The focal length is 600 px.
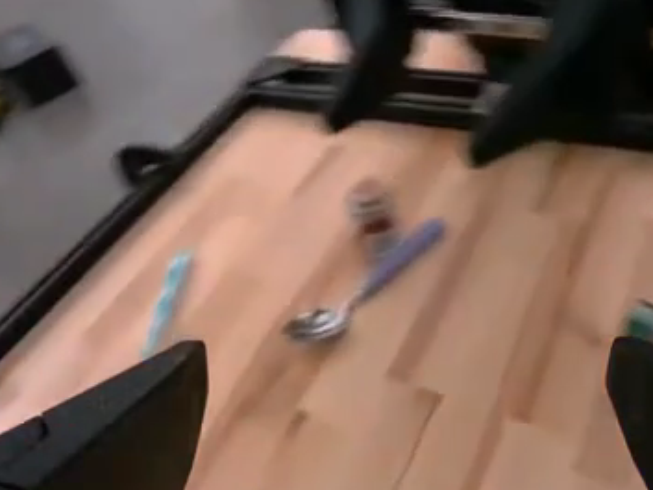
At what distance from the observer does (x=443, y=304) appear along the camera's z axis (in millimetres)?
441

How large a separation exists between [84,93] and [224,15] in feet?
2.760

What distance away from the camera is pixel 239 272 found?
20.46 inches

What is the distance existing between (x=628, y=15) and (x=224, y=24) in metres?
3.209

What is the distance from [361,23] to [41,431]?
25.0 cm

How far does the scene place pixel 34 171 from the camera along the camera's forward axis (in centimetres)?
259.7

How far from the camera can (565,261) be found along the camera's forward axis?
43.8 cm

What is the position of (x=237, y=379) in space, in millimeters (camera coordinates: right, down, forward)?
(-64, 99, 439)

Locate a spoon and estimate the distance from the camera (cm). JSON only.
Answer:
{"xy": [396, 259], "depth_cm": 47.5}

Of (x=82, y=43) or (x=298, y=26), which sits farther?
(x=82, y=43)

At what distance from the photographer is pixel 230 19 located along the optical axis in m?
3.193

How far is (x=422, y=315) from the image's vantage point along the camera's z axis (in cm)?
43.7

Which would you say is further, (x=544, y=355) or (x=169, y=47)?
(x=169, y=47)

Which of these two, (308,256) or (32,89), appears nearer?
(308,256)

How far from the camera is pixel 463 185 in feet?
1.730

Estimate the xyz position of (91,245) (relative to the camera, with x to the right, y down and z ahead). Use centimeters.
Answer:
(-22.2, 0.0, 57.9)

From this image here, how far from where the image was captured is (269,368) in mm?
439

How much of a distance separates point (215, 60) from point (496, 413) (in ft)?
9.132
